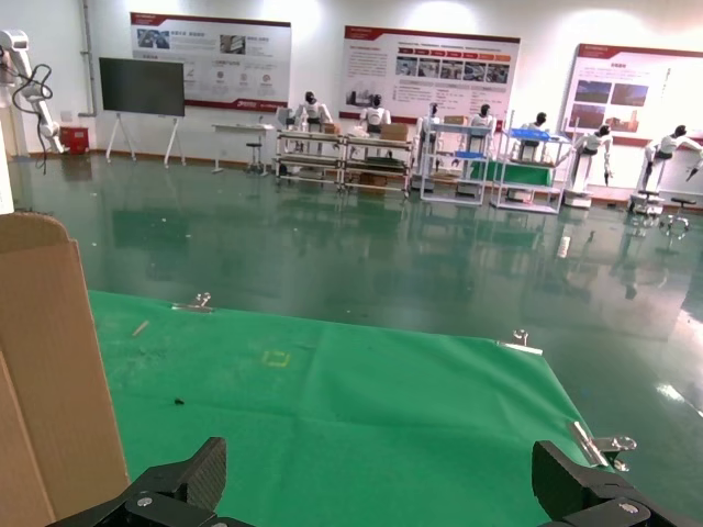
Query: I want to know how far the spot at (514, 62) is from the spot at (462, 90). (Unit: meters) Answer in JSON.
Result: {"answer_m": 0.590}
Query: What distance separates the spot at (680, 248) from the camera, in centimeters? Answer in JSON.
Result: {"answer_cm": 369.3}
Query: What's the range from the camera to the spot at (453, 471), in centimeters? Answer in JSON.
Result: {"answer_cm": 46.6}
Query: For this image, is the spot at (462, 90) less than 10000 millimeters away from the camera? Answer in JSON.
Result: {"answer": true}
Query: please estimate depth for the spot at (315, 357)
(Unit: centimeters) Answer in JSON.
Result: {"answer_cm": 67.6}
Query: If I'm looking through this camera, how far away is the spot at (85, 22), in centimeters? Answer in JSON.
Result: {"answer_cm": 500.7}
